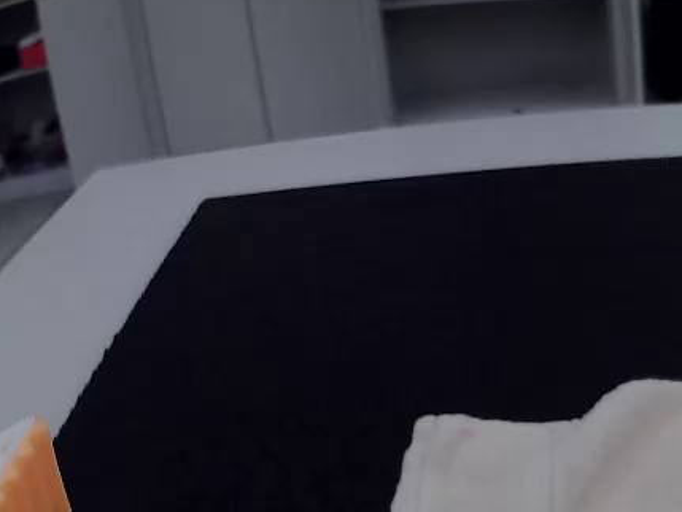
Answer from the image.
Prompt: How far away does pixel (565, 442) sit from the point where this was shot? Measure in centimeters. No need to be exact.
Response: About 44cm.

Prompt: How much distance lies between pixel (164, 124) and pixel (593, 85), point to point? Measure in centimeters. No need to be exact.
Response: Looks like 196cm.

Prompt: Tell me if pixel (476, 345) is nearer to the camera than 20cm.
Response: no

